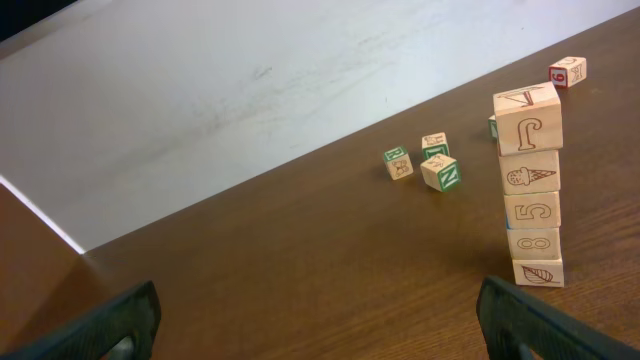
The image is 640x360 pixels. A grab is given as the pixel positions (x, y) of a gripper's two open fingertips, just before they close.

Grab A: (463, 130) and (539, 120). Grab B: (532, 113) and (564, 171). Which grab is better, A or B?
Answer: B

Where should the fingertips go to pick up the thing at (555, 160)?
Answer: [[486, 145], [577, 136]]

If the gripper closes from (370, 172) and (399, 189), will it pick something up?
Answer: No

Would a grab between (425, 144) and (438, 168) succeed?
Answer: No

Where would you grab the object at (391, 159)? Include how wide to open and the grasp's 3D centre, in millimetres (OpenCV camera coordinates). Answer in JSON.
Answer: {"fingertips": [[381, 175], [417, 161]], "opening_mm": 52, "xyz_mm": [108, -17, 445]}

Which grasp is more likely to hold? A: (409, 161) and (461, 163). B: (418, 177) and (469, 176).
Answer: B

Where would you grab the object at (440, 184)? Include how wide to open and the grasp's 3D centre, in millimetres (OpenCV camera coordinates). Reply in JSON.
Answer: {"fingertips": [[415, 187], [470, 170]], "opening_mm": 66, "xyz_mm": [146, -2, 389]}

